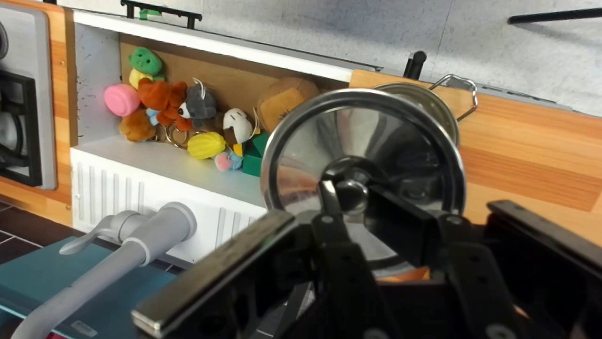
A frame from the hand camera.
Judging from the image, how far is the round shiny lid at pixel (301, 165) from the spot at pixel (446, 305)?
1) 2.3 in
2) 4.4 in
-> 2) 4.4 in
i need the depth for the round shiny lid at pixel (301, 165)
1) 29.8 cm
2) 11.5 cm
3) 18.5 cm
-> 3) 18.5 cm
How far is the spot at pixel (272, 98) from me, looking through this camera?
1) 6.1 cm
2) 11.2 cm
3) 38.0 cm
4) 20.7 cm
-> 3) 38.0 cm
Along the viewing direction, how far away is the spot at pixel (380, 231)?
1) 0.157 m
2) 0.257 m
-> 1) 0.157 m
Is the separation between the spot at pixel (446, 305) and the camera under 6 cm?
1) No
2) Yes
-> 1) No
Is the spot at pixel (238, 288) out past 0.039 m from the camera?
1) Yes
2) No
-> 1) Yes
